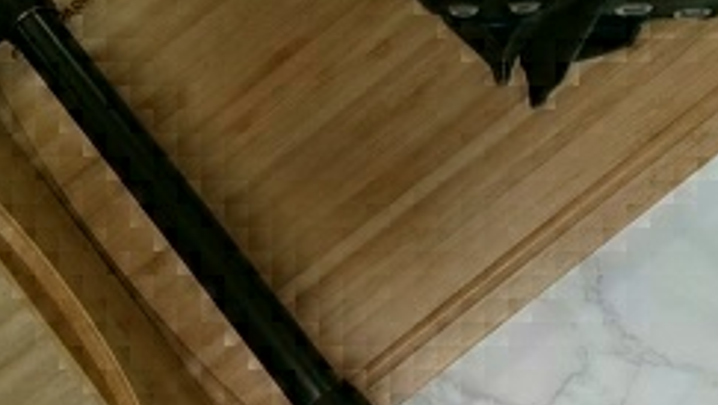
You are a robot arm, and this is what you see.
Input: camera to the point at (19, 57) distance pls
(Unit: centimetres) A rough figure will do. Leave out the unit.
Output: 47
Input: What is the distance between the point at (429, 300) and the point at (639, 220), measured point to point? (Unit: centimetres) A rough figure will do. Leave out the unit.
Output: 11
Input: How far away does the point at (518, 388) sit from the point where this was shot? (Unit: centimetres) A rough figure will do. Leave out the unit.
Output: 45
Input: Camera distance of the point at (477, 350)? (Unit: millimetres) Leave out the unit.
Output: 453
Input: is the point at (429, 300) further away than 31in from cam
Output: No
